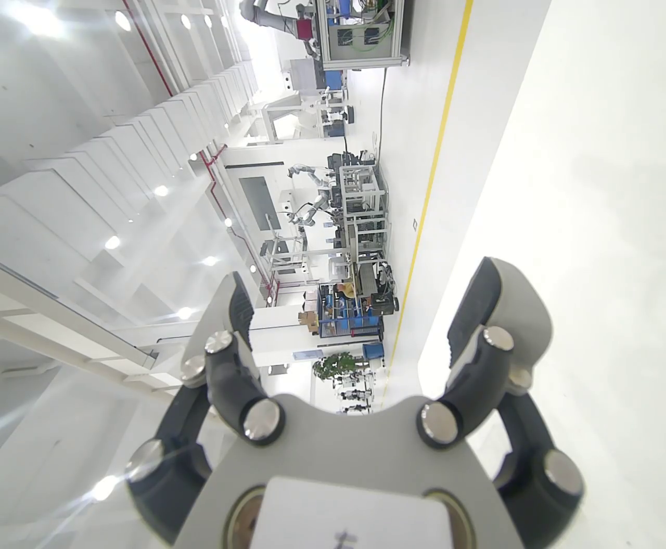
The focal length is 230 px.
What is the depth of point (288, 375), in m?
6.76
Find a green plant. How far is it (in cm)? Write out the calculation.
Position in the image: (341, 363)
Opposite edges: (314, 372), (359, 357)
Size in the image = √((359 - 314)² + (372 - 357)²) = 47 px
Actual size ≈ 116.5 cm
Depth = focal length × actual size / size in the image = 230 × 116.5 / 47 = 570.1 cm
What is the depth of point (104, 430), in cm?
373.4
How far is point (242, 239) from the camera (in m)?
6.85
